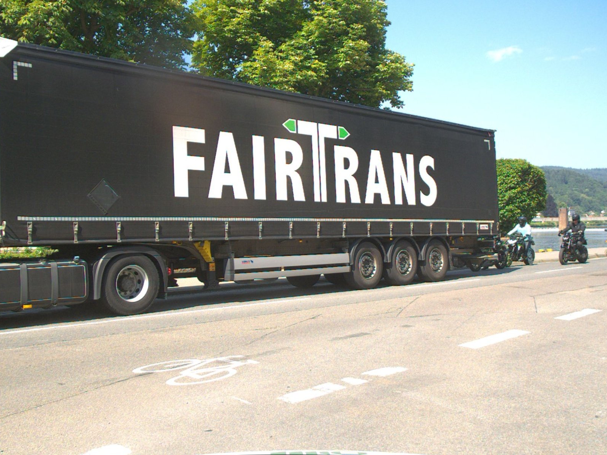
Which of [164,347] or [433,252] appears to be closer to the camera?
[164,347]

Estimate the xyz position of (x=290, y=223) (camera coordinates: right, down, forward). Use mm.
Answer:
(-258, -78, 12242)

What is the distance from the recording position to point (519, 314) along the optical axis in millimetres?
9886

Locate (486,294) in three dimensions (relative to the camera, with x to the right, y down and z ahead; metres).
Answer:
(3.67, 1.27, 12.41)

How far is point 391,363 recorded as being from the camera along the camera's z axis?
6.59m

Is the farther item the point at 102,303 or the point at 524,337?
the point at 102,303

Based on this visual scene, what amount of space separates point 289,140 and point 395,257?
4105 millimetres

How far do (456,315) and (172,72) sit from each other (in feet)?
20.3

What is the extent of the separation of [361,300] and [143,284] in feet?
13.4

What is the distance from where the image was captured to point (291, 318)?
9.47 m

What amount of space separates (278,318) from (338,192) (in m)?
4.61

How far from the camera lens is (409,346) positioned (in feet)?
24.4

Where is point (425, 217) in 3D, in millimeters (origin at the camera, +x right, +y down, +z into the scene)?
(3018, -229, 15307)

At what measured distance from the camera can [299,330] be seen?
848cm

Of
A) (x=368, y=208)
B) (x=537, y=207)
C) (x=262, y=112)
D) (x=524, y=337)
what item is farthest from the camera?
(x=537, y=207)

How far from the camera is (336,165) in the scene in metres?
13.4

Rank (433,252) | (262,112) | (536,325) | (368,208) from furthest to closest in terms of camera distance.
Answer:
(433,252) > (368,208) > (262,112) > (536,325)

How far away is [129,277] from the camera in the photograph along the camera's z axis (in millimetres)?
10259

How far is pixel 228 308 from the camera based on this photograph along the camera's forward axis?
10725 mm

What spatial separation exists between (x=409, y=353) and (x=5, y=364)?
443 cm

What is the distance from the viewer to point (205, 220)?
1103 centimetres

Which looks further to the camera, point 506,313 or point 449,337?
point 506,313

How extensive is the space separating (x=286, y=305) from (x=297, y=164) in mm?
3110
